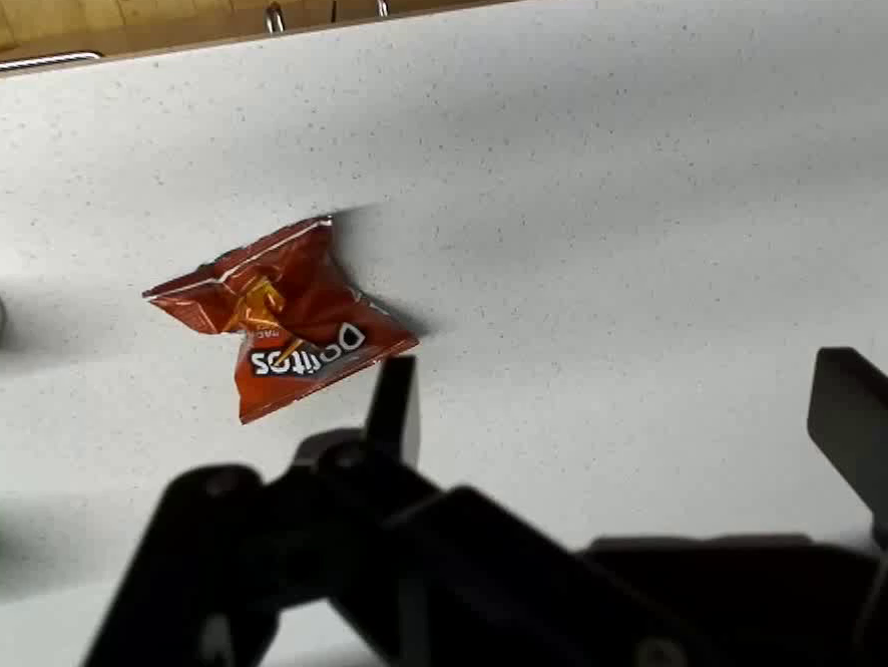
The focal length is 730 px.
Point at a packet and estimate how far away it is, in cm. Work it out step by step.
Position in the image: (273, 292)
Edges: (247, 246), (314, 391)
Size in the image = √((314 - 247)² + (391 - 246)²) = 160 px
Physical size ≈ 10.8 cm
Distance from the camera = focal length × physical size / size in the image = 730 × 10.8 / 160 = 49.3 cm
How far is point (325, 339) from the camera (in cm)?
47.7
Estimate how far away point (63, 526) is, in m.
0.587
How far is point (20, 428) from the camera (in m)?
0.543
